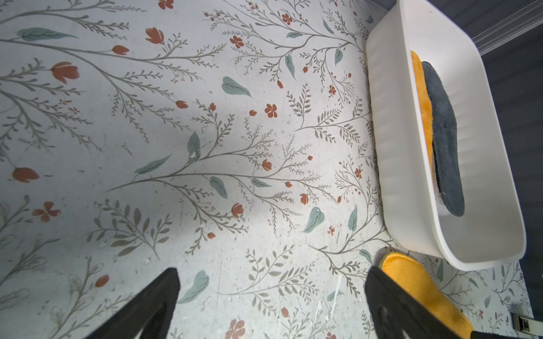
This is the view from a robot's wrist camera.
What horizontal-and-vertical displacement aligns the gripper with the dark grey insole located at (444, 124)? No need to be exact. -> 29 cm right and 1 cm up to line up with the dark grey insole located at (444, 124).
How far forward along the approach axis does the dark grey insole located at (444, 124) sit relative to the gripper's fingertips? No need to be exact. -> About 25 cm along the axis.
